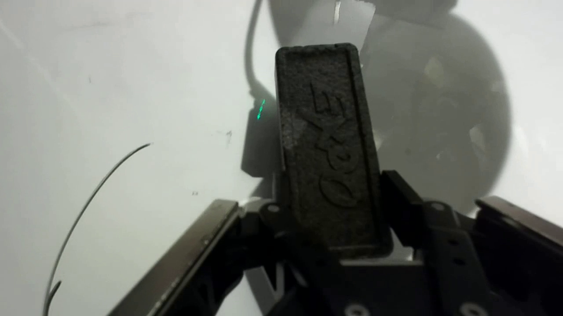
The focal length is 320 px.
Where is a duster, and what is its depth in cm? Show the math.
Pixel: (323, 127)
Edges: (282, 160), (374, 144)
Apparent size = √((374 − 282)² + (160 − 144)²) = 93 px
True size ≈ 4.7 cm
Depth = focal length × true size / apparent size = 320 × 4.7 / 93 = 16.2 cm
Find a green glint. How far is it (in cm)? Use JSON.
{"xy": [261, 109], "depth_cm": 23.6}
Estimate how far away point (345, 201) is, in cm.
15.1
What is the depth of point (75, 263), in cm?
19.1
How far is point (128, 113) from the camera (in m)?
0.239
